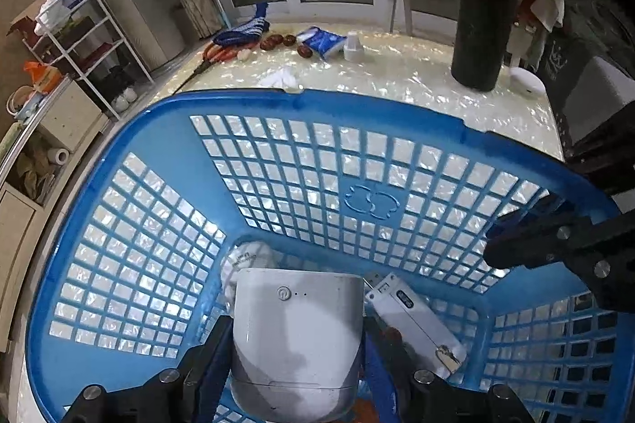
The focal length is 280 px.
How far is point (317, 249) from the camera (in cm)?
20.8
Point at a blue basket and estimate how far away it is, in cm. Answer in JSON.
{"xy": [234, 105], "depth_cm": 10.4}
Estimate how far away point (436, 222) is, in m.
0.129
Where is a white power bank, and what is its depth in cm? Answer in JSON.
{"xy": [296, 340], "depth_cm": 8.9}
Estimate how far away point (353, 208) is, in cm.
15.0
